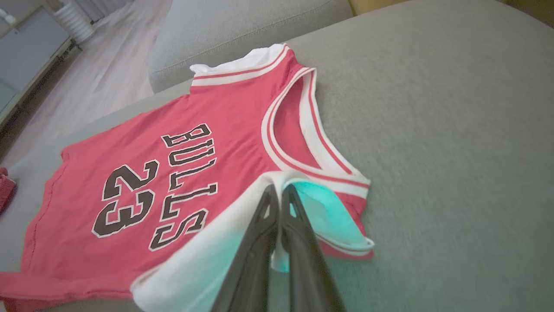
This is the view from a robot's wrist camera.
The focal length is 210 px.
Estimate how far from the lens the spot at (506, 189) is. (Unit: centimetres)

15.3cm

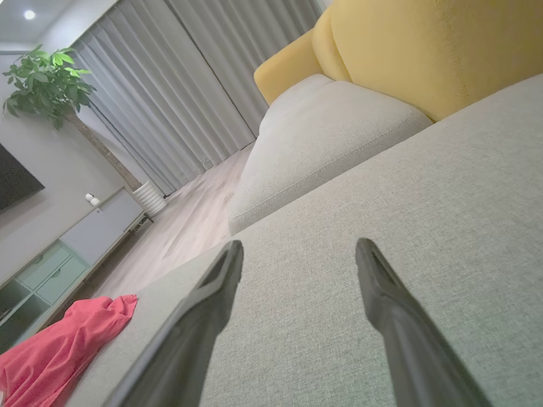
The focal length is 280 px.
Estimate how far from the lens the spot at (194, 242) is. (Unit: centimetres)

187.8cm

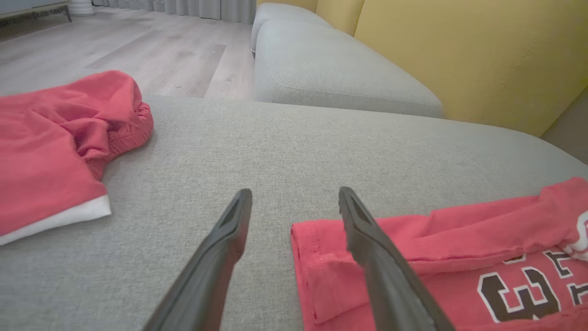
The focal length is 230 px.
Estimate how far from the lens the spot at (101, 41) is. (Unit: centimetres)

165.4cm

